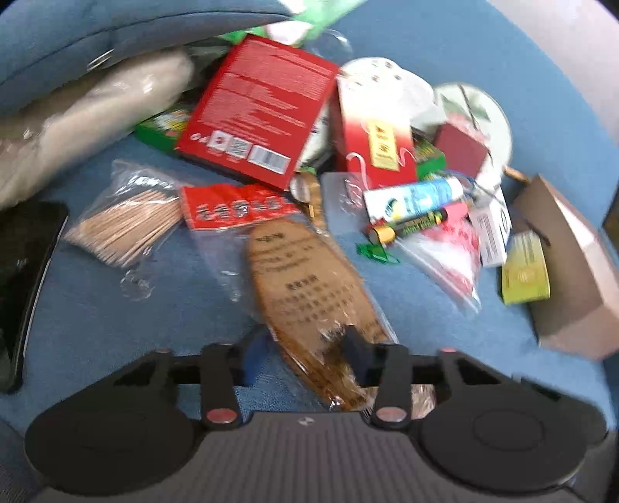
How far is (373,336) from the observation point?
0.150 metres

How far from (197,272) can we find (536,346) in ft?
1.309

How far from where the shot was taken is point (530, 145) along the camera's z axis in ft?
1.141

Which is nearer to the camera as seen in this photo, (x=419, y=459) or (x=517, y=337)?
(x=419, y=459)

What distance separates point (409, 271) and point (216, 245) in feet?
0.558

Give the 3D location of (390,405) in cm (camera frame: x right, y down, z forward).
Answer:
(2.1, 3.6, 6.2)

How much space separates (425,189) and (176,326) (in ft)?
0.850

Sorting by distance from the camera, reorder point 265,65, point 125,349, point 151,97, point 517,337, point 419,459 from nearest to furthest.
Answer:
point 419,459 < point 125,349 < point 151,97 < point 265,65 < point 517,337

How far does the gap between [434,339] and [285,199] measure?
16.8 centimetres

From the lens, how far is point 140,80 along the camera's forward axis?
6.36 inches

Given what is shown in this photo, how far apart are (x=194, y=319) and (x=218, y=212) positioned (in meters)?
0.074

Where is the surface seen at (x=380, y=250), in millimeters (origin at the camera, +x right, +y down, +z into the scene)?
(65, -9, 243)

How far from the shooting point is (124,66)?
145 mm

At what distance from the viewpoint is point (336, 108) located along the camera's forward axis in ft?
0.824

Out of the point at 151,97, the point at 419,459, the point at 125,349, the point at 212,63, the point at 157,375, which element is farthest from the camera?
the point at 212,63

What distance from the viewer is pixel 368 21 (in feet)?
0.914

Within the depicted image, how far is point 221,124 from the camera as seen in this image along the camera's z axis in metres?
0.207

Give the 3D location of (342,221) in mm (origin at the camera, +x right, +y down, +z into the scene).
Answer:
(33, -34, 245)

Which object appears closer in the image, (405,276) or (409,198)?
(405,276)

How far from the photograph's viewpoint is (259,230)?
0.190 meters

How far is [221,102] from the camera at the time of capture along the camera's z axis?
0.671 ft

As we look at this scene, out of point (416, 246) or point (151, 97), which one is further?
point (416, 246)

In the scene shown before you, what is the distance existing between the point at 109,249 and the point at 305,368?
0.140m
